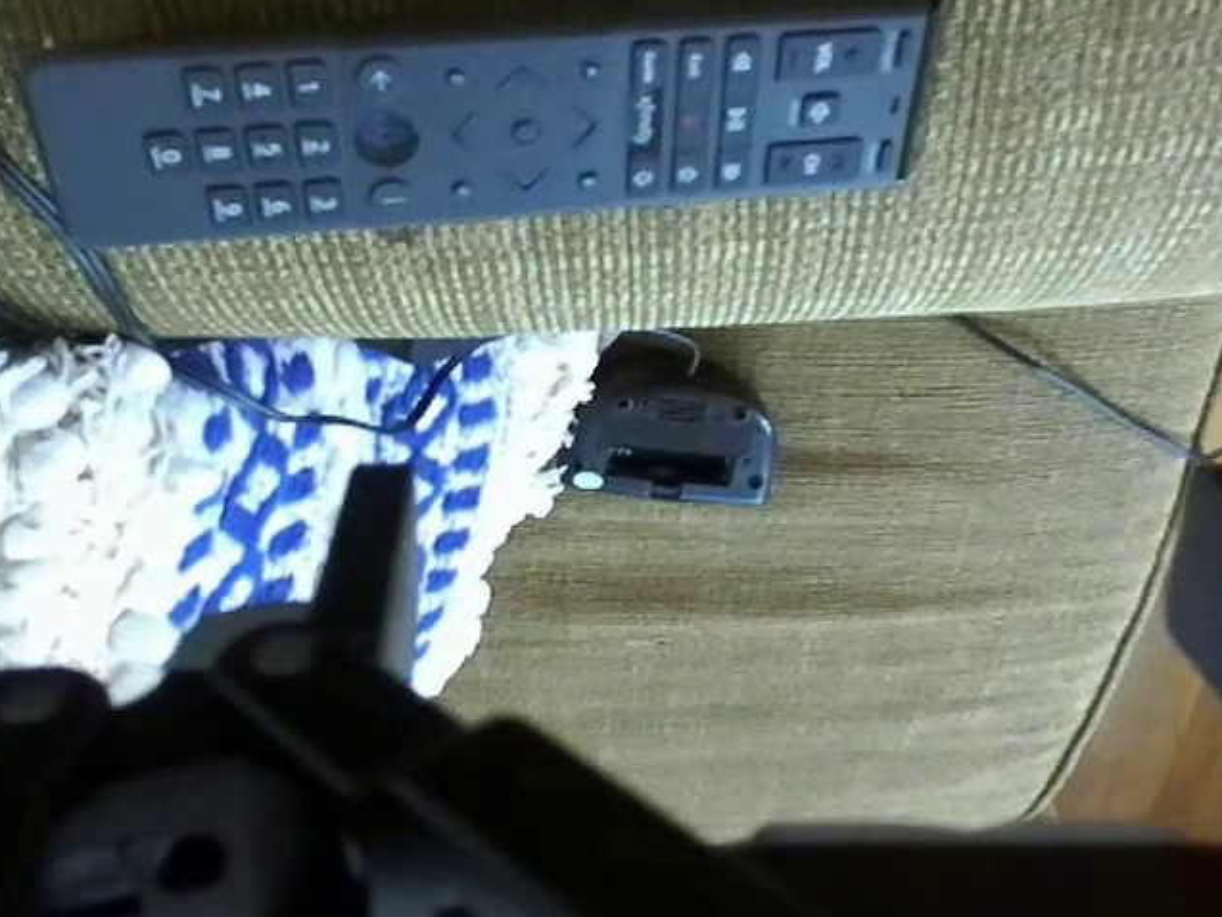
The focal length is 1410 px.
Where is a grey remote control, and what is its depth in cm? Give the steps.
Location: (284, 137)
Edge pixels: (47, 159), (921, 78)
Size in the image = sqrt((921 - 47)**2 + (159 - 78)**2) = 878 px
Physical size ~ 16.9 cm
Distance from the camera = focal length * physical size / size in the image = 1410 * 16.9 / 878 = 27.1 cm
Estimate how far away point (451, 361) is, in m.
0.552
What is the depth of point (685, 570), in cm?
72.3
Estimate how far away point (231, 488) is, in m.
0.432
